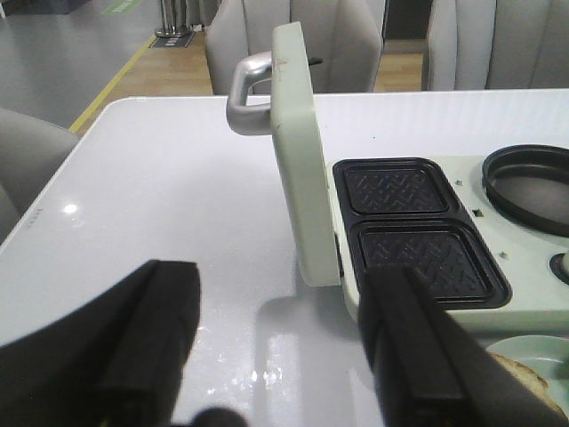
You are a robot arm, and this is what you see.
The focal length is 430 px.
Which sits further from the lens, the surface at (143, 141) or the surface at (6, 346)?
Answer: surface at (143, 141)
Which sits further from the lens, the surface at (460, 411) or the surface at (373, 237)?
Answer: surface at (373, 237)
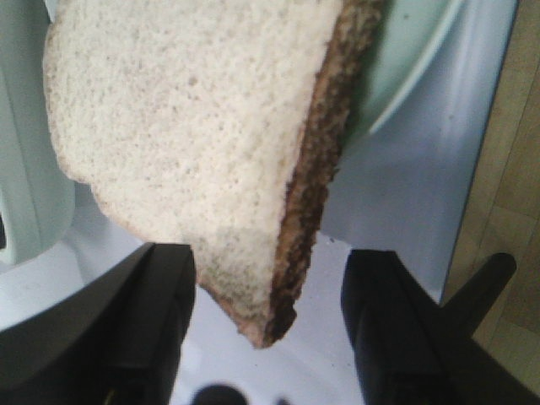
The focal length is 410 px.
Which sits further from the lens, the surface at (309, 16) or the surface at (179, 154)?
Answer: surface at (179, 154)
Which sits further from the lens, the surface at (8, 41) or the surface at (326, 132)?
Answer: surface at (8, 41)
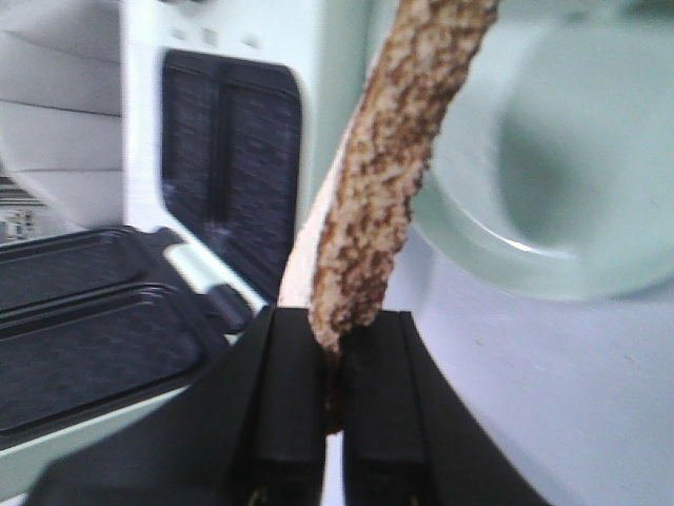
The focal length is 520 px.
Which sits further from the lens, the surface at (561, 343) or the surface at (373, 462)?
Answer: surface at (561, 343)
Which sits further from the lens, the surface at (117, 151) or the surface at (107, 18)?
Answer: surface at (117, 151)
